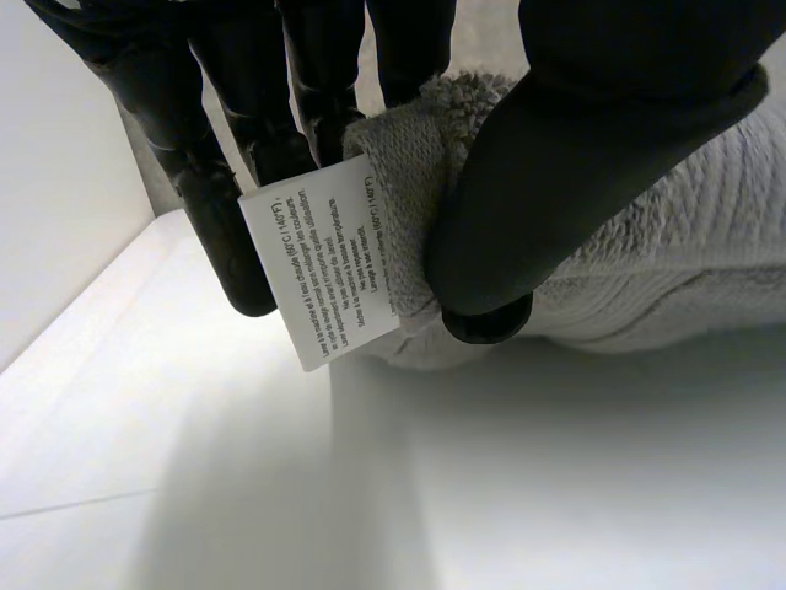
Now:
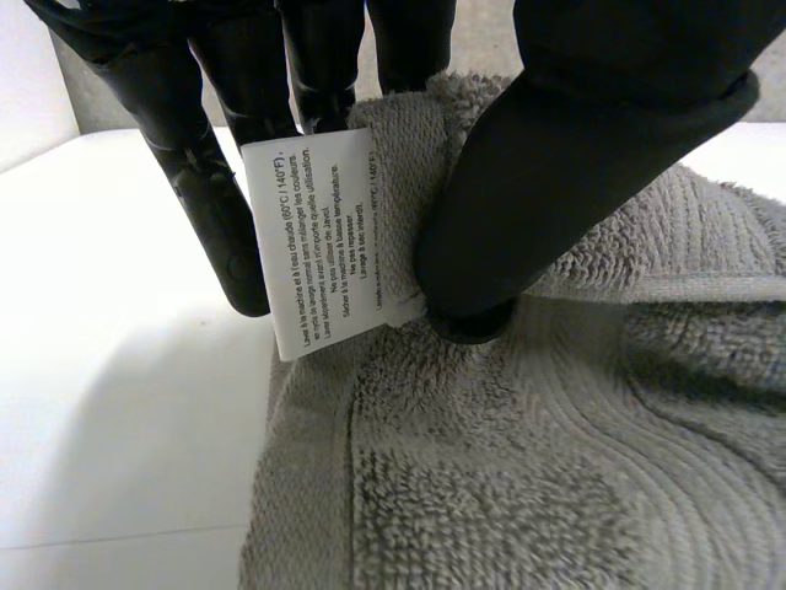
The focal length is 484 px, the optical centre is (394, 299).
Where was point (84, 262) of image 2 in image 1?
[200, 320]
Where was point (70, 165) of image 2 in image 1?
[162, 246]
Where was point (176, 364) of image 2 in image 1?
[281, 383]
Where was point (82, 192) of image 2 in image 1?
[180, 267]
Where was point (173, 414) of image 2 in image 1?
[287, 415]
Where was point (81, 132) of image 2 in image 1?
[155, 215]
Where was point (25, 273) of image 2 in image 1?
[164, 333]
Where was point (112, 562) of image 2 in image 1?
[271, 501]
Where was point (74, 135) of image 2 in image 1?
[150, 220]
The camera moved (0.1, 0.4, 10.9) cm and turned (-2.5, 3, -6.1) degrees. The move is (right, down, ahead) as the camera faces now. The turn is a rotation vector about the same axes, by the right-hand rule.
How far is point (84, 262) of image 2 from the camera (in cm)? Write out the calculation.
Match in image 1: (200, 320)
Lens distortion: small
Corrected for the turn = (200, 320) rotated by (2.5, -3, 6.1) degrees = (170, 277)
Parallax in x = 170 - 84 = 86 px
Pixels from centre = 170 - 394 = -224 px
Depth = (focal length * move right - pixels from centre * move ahead) / parallax = (484 * 0.1 - (-224) * 10.9) / 86 = (48.4 - (-2441.6)) / 86 = 2490 / 86 = 29.0 cm
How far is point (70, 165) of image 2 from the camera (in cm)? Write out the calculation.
Match in image 1: (162, 246)
Lens distortion: small
Corrected for the turn = (162, 246) rotated by (2.5, -3, 6.1) degrees = (137, 196)
Parallax in x = 137 - 70 = 67 px
Pixels from centre = 137 - 394 = -257 px
Depth = (focal length * move right - pixels from centre * move ahead) / parallax = (484 * 0.1 - (-257) * 10.9) / 67 = (48.4 - (-2801.3)) / 67 = 2849.7 / 67 = 42.5 cm
